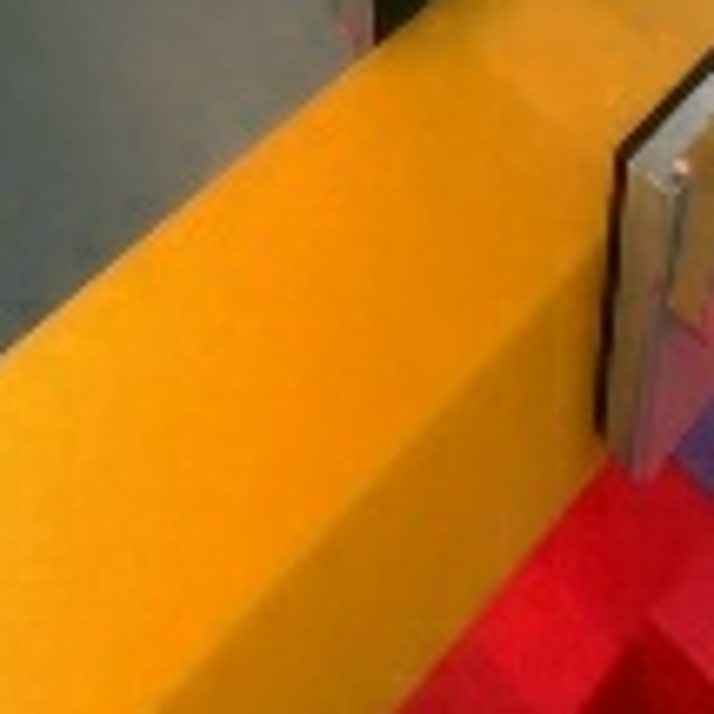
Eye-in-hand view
<question>From the camera, how far is pixel [363, 256]? (Unit: millimetres) Tell me briefly.</question>
<answer>115 millimeters or so.</answer>
<question>how far away is pixel [477, 497] from the camera in this shot
(Unit: millimetres) Tell me briefly.</question>
<answer>About 116 millimeters from the camera.</answer>
<question>does the camera sit more than 60 millimeters from pixel [490, 236]</question>
<answer>Yes.</answer>
